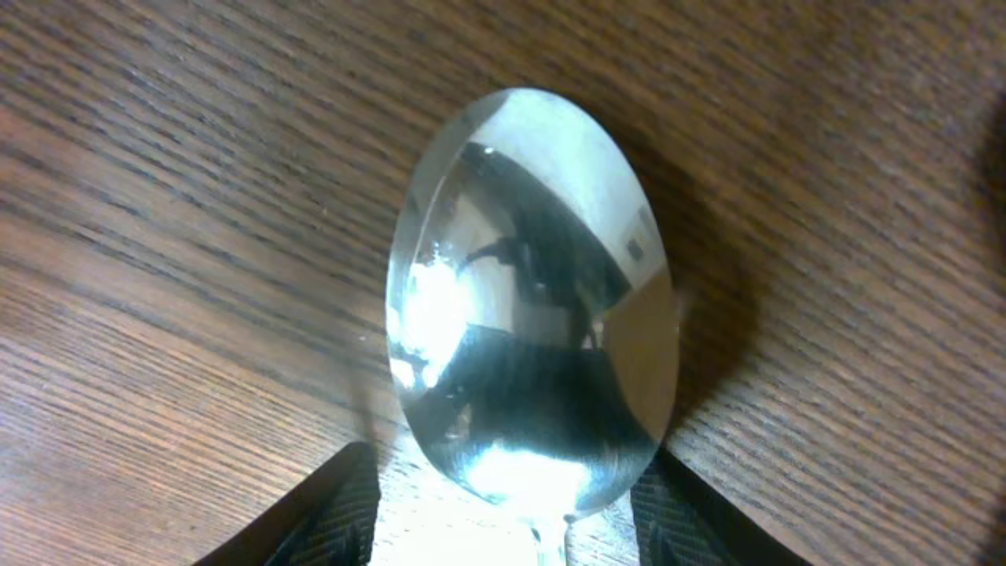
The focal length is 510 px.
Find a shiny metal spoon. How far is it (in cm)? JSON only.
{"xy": [532, 324], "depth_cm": 7.0}
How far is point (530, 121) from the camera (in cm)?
6.5
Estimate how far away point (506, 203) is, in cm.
6.6
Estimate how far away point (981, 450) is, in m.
0.090
